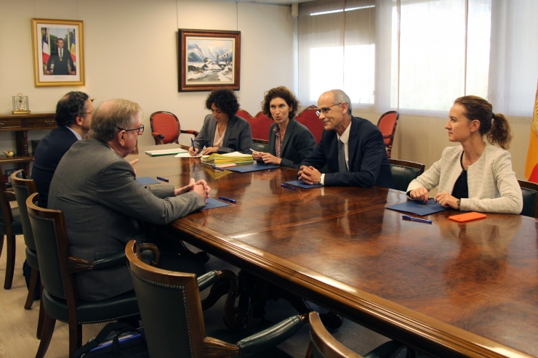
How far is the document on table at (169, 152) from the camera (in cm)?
466.8
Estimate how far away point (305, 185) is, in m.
3.10
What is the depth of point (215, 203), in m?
2.65
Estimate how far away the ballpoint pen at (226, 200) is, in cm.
274.2
